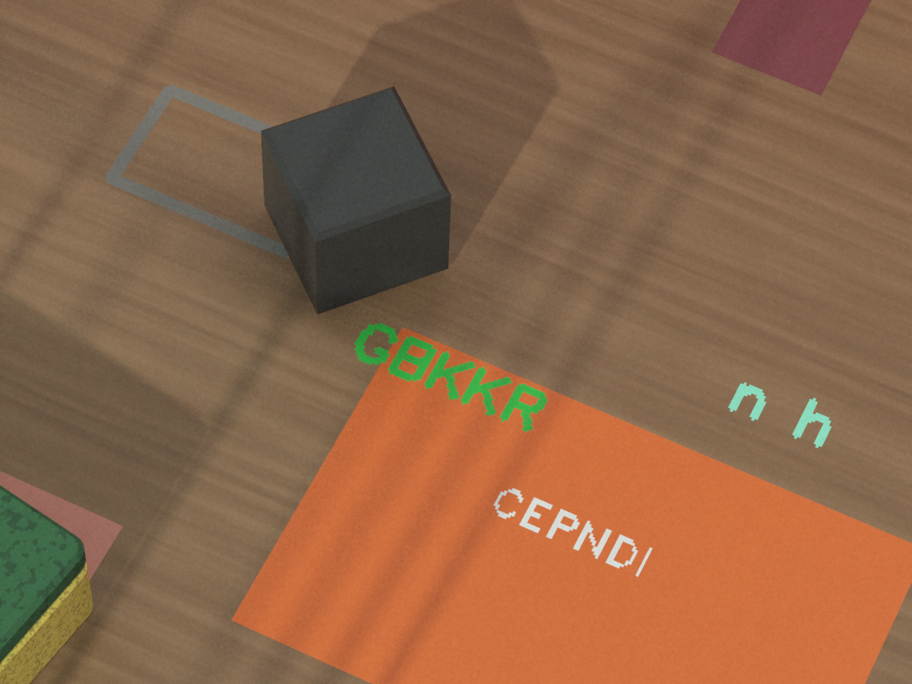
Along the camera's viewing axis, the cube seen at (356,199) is 610 millimeters out.
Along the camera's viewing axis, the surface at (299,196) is 610 millimeters out.
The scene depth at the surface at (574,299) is 632 millimeters.
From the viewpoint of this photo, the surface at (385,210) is 609 millimeters away.
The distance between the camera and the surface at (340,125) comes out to 619 millimeters.
